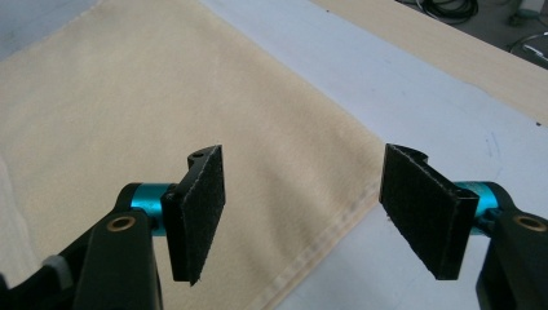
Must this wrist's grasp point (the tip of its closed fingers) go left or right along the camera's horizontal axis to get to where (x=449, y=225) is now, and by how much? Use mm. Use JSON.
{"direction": "right", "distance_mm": 35}

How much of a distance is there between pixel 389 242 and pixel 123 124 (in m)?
0.22

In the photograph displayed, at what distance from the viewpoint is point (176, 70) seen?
258 millimetres

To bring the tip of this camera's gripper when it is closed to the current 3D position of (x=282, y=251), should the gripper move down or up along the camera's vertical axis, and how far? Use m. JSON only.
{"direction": "down", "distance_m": 0.053}

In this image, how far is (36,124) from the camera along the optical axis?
0.810 feet

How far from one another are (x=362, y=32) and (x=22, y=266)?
32.0 centimetres

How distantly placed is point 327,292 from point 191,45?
0.799ft

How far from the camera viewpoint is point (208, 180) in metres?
0.09

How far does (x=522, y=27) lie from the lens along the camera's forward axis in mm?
1083

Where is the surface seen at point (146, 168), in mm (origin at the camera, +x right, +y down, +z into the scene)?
(-96, 11, 211)

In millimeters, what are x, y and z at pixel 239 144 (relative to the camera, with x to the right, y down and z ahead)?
(-26, -8, 213)

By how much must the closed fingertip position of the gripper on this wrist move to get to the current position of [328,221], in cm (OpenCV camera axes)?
(2.6, 3.6, 6.7)

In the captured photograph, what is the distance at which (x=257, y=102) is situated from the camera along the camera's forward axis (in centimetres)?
22.9

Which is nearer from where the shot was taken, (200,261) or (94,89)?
(200,261)

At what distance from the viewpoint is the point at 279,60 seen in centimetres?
25.0

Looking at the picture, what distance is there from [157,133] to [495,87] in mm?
269

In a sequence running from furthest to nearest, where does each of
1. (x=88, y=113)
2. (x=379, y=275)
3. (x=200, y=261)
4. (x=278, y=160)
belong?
(x=88, y=113)
(x=278, y=160)
(x=379, y=275)
(x=200, y=261)

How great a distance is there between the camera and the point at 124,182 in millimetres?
207

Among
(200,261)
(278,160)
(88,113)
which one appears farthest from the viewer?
(88,113)

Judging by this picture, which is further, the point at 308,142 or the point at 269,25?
the point at 269,25

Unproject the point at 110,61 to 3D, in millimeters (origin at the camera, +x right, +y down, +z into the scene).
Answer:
(-162, -93, 277)

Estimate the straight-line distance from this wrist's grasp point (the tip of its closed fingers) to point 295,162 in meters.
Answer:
0.09

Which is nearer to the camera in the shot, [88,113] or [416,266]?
[416,266]

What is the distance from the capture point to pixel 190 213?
0.242 feet

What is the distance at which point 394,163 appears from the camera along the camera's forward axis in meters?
0.10

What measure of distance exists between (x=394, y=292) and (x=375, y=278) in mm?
12

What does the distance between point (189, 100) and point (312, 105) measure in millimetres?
104
